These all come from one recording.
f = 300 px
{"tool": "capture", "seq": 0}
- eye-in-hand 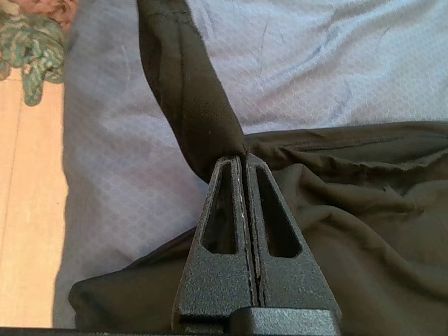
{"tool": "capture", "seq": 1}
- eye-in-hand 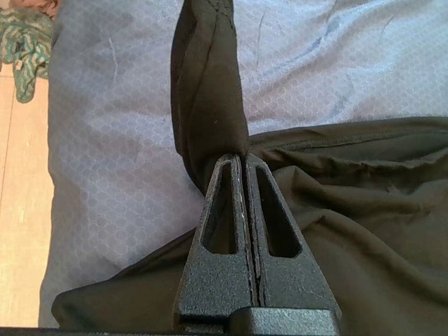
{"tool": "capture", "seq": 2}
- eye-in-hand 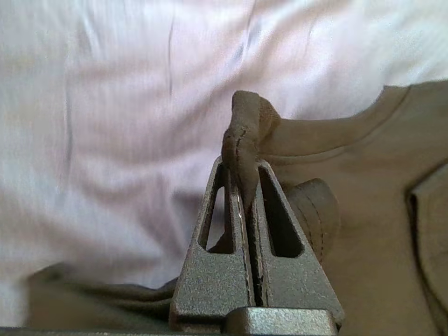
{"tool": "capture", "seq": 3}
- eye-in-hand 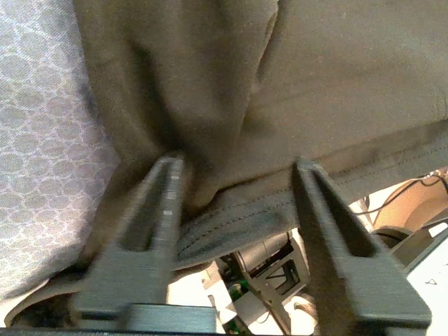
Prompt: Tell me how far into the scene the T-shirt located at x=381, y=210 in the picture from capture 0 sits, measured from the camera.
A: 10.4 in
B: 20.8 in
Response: A

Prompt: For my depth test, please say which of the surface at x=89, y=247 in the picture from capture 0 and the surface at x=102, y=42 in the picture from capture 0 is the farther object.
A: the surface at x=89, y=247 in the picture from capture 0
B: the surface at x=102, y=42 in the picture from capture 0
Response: B

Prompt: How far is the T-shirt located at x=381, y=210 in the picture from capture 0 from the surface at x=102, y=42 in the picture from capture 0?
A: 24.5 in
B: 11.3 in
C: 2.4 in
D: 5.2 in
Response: B

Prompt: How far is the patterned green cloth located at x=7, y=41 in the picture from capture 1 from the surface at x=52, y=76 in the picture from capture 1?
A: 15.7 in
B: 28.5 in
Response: B

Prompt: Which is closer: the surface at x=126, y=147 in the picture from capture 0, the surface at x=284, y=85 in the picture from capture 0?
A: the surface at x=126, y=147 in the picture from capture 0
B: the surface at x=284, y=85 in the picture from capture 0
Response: A

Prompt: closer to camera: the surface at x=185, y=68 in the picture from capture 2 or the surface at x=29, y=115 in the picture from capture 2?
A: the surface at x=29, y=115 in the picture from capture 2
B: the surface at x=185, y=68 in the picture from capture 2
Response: A

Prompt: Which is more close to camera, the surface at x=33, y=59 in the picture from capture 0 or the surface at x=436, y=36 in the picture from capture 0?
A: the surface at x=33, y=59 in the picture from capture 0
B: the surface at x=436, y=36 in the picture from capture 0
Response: B

